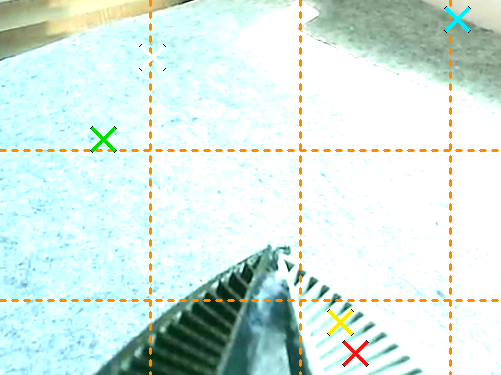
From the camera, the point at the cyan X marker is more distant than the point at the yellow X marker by 0.365 m.
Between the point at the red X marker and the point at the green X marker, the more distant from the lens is the point at the green X marker.
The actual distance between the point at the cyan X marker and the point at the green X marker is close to 0.346 m.
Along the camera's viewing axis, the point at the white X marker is 0.399 m out.
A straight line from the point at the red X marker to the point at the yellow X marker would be 0.009 m long.
